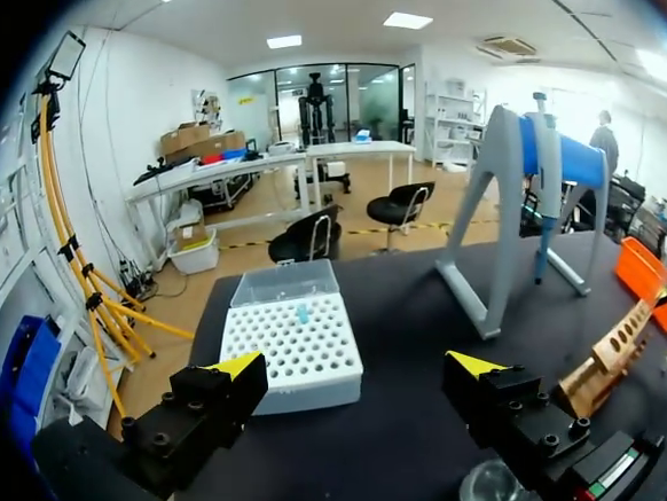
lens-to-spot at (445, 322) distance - 29 cm
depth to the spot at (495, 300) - 24 cm
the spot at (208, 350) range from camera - 28 cm
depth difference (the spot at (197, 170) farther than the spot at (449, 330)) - 126 cm
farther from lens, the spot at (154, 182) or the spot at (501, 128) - the spot at (154, 182)
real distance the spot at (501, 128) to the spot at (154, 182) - 203 cm
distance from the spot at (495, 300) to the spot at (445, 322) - 8 cm
